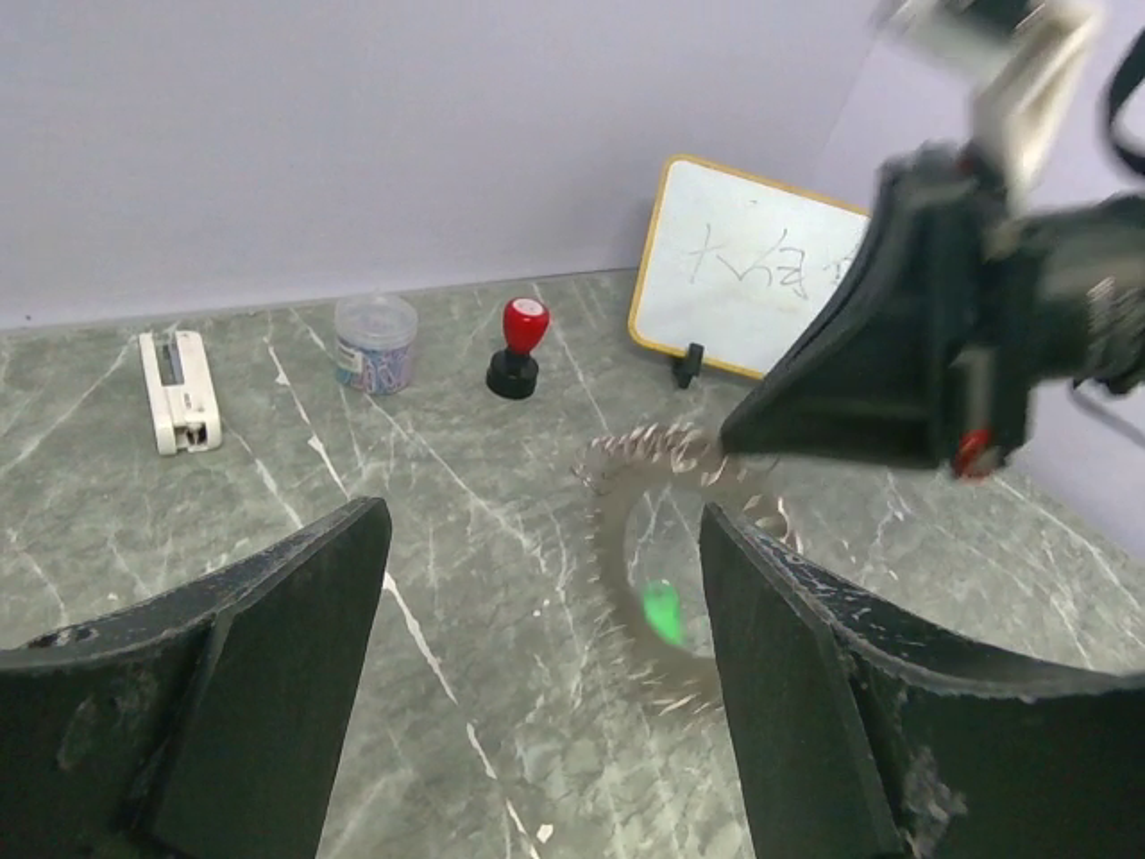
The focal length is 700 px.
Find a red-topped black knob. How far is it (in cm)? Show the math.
Location: (510, 376)
Opposite edges: (507, 398), (528, 298)
Size in pixels = √((528 - 507)² + (398 - 298)²) = 102 px
Real size ≈ 8.2 cm
Distance from the camera = focal length × real size / size in pixels = 700 × 8.2 / 102 = 56.3 cm
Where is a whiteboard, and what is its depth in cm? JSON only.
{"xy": [748, 255], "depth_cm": 67.1}
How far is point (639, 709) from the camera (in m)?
0.39
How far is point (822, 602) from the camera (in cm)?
9.2
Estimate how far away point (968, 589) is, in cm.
52.8
